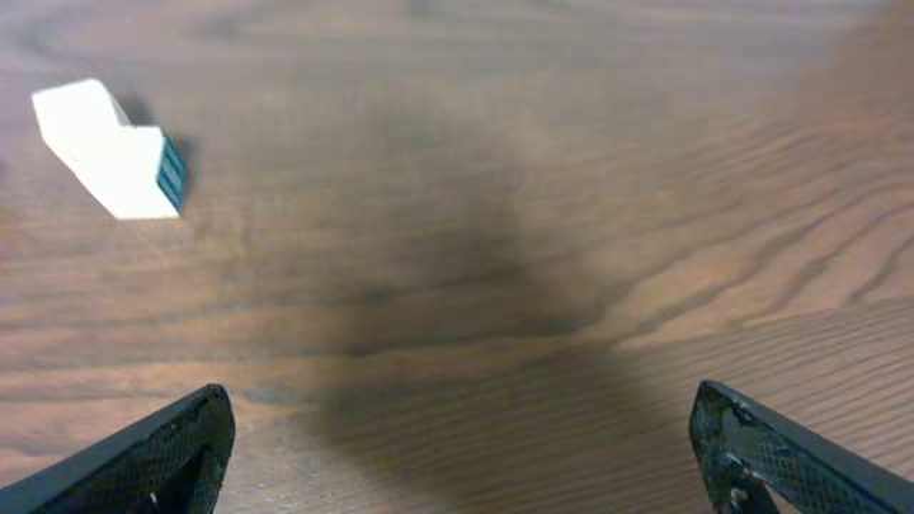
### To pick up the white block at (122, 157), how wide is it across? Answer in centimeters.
3.4 centimeters or so.

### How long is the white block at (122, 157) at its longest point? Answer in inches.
Estimated 3.4 inches.

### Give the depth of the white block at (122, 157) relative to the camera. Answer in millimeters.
211 millimeters or so.

